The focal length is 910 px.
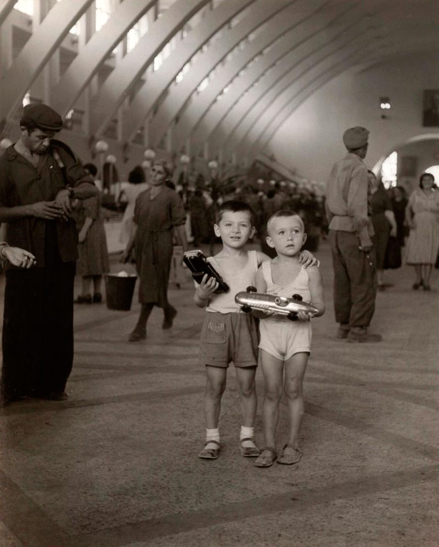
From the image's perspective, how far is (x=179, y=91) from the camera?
90.1 feet

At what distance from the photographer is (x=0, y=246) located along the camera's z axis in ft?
13.5

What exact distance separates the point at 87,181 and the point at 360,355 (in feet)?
8.53

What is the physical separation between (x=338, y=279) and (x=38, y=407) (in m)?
3.19

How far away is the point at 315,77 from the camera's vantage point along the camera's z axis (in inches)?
1517

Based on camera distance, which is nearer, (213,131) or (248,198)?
(248,198)

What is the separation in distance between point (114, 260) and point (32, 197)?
38.2ft

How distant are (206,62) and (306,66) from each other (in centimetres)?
975

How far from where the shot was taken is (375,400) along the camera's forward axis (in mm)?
5125

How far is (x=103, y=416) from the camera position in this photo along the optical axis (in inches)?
183

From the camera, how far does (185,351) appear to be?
674 centimetres

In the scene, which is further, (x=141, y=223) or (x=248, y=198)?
(x=248, y=198)

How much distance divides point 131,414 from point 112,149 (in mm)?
20332

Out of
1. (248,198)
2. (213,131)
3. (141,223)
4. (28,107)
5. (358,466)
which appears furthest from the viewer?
(213,131)

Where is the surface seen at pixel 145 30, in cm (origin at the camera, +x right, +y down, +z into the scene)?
(-202, -659, 2481)

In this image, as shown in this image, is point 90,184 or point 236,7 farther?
point 236,7

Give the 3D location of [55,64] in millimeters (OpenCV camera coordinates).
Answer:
(-3688, -4697, 20516)

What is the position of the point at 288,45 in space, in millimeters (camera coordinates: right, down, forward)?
(2318, -7632, 30531)

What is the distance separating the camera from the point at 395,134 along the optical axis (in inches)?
1663

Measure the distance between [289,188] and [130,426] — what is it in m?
23.9

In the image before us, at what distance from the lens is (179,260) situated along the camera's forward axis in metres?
11.5

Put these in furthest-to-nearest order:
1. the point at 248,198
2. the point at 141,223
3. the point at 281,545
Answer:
1. the point at 248,198
2. the point at 141,223
3. the point at 281,545

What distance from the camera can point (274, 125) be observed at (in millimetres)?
41125
